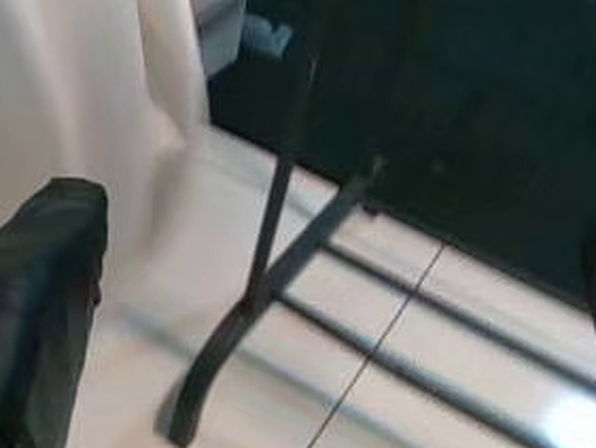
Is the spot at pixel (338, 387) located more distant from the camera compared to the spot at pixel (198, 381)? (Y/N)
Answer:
Y
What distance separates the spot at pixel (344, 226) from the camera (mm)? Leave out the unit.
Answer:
1262
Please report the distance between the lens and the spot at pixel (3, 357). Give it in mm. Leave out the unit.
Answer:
75
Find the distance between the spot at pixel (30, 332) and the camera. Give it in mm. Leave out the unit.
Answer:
76
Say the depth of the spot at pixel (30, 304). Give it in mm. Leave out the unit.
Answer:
77
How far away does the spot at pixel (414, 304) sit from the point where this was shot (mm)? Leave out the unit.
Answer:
1194
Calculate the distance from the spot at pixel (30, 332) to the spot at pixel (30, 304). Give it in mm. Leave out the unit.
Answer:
3
